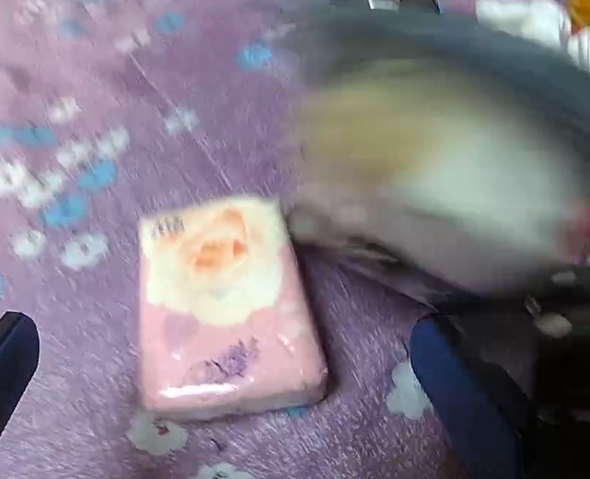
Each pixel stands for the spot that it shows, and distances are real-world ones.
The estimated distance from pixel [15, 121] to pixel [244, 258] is twenty-one centimetres.
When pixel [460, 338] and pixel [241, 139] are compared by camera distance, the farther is pixel [241, 139].
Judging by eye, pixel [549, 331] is eight centimetres from the camera.
